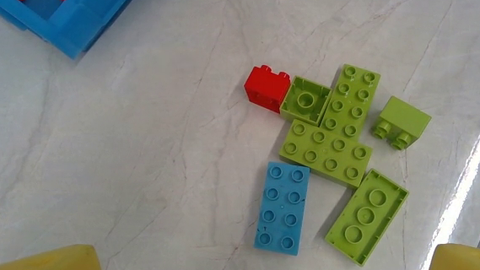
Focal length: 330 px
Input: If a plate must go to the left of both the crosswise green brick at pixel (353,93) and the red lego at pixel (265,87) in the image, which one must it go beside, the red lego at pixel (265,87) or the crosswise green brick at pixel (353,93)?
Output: the red lego
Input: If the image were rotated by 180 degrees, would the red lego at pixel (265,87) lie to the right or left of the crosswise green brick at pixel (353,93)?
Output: right
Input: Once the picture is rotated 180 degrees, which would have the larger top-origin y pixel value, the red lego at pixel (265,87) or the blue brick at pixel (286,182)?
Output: the red lego
